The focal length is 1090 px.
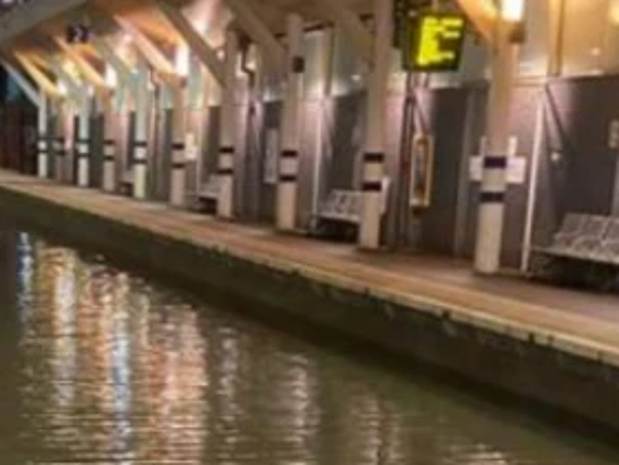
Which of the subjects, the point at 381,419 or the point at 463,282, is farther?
the point at 463,282

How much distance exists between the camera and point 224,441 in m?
6.21

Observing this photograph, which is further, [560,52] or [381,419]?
[560,52]

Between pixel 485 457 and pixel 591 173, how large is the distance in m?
4.71

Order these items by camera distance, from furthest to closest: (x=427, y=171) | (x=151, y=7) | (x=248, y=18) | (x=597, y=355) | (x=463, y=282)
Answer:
(x=151, y=7) → (x=248, y=18) → (x=427, y=171) → (x=463, y=282) → (x=597, y=355)

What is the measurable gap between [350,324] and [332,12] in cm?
459

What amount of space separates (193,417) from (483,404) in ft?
6.78

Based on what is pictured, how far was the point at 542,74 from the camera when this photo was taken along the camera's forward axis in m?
11.2

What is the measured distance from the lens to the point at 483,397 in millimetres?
7717

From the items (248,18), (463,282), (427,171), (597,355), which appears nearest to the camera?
(597,355)

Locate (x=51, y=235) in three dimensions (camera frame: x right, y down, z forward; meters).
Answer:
(-4.44, 0.05, 18.44)

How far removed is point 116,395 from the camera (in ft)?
23.3

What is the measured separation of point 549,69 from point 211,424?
606 cm

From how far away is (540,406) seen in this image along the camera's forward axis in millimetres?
7426

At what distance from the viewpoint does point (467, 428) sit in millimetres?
6918

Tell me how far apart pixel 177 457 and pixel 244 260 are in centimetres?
608

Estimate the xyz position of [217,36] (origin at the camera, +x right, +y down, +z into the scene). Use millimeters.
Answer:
(-1617, -3425, 19174)

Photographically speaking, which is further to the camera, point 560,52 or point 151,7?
point 151,7

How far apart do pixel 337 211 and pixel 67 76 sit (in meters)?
15.2

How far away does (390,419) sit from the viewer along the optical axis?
7022 millimetres

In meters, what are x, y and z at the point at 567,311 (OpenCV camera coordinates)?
(1.88, 0.58, 8.29)

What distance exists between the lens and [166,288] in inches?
493

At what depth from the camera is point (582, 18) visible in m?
10.8
